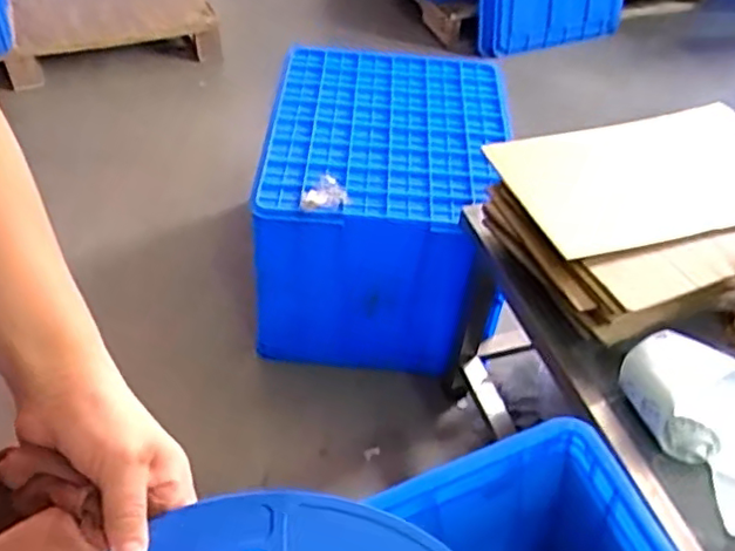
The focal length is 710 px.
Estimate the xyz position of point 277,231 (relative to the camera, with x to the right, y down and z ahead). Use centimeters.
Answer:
(-15.1, -7.4, 118.1)

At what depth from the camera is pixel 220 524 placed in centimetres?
37.5

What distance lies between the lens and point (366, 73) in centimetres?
147.6

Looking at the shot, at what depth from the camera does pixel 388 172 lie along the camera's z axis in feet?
4.119

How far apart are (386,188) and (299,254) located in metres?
0.188

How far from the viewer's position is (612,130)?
104.9cm

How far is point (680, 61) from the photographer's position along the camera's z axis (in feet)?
7.648

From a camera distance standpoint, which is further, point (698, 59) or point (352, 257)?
point (698, 59)

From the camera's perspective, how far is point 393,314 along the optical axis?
1247mm

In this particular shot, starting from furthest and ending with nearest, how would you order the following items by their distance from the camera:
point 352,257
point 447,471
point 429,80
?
point 429,80 → point 352,257 → point 447,471

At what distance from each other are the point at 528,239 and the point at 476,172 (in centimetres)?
37.1

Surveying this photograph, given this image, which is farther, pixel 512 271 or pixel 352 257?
pixel 352 257

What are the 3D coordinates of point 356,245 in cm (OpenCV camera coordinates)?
(-1.7, -4.9, 115.7)

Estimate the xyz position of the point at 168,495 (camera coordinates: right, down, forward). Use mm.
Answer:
(-108, 119, 377)

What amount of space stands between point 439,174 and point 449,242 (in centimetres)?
18.0

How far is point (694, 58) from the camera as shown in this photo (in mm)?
2342

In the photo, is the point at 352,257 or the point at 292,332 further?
the point at 292,332

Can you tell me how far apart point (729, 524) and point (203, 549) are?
621mm

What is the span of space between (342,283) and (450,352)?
0.242m

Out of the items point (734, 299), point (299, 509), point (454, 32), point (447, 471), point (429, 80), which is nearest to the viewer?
point (299, 509)

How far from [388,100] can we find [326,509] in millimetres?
1139

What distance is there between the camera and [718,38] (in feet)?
7.650

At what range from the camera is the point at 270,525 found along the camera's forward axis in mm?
379
